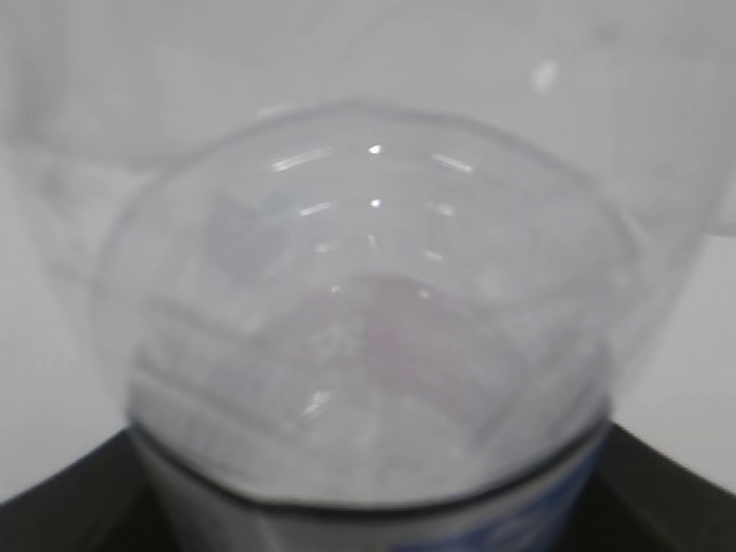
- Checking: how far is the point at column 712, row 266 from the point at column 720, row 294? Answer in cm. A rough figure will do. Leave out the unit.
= 3
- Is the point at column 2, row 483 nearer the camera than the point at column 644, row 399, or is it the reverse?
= point at column 2, row 483
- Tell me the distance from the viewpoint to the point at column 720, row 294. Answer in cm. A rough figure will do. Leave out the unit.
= 33
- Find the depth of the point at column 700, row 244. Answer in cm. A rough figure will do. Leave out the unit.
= 36
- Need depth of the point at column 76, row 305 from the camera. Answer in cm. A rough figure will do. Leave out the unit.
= 30
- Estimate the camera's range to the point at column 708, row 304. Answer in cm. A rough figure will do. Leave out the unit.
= 32
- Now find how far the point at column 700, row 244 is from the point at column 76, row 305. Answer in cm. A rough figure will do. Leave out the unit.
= 37
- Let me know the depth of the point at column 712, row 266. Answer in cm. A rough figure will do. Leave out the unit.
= 35
